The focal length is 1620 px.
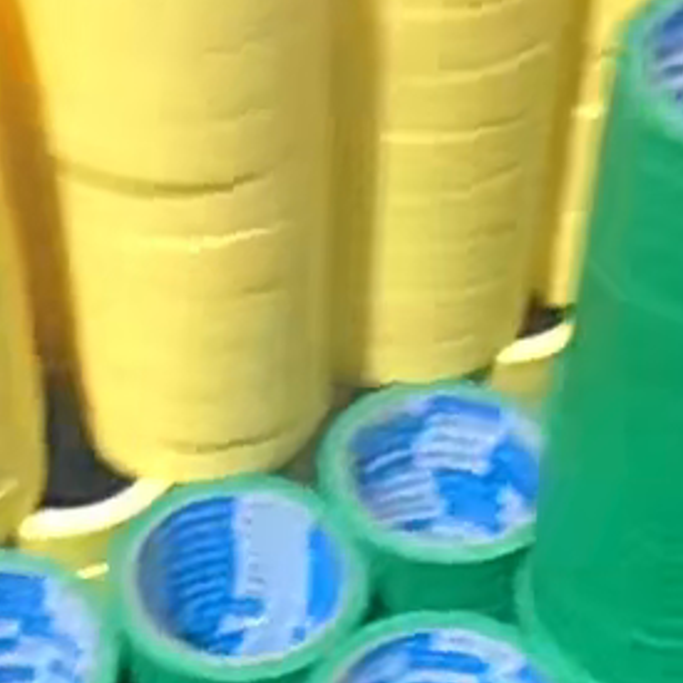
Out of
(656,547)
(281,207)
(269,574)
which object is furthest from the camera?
(269,574)

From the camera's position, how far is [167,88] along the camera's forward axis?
516 mm

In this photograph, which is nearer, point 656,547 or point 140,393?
point 656,547

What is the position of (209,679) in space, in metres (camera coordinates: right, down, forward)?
(-0.044, 0.114, 0.539)

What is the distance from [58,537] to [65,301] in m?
0.093

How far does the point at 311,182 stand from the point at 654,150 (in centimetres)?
16.2

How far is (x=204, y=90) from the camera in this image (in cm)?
51.8

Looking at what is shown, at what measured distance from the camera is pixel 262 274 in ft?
1.867

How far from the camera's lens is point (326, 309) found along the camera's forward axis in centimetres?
61.2

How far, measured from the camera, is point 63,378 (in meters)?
0.612

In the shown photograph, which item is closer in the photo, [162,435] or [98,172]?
[98,172]

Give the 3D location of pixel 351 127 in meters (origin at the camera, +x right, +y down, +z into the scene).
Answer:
(0.003, -0.073, 0.566)

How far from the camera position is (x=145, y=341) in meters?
0.580

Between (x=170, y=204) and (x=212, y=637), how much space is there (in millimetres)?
197

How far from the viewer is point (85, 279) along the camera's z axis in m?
0.563

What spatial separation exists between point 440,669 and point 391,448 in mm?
114

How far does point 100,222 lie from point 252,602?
7.03 inches

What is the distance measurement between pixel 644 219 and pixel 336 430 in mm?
215

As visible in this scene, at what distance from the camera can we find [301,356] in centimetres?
60.1

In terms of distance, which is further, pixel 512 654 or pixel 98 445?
pixel 98 445

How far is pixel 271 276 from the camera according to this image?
570 millimetres

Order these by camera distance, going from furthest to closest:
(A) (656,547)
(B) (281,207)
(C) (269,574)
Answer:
(C) (269,574), (B) (281,207), (A) (656,547)

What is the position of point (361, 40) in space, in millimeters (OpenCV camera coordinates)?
(6, -99, 552)
